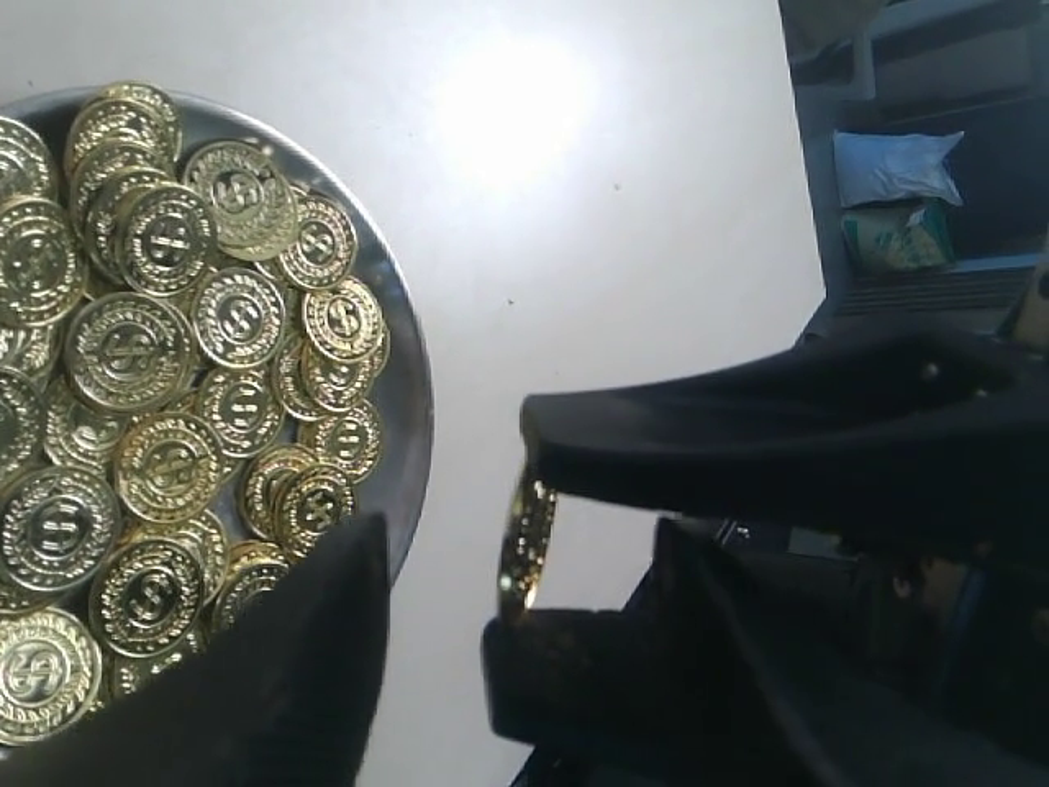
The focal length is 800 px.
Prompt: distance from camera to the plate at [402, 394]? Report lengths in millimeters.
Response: 324 mm

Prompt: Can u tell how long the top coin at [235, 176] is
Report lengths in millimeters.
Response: 40 mm

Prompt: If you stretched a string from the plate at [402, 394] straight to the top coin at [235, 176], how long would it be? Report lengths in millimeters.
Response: 105 mm

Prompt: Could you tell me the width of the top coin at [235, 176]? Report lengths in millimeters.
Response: 27 mm

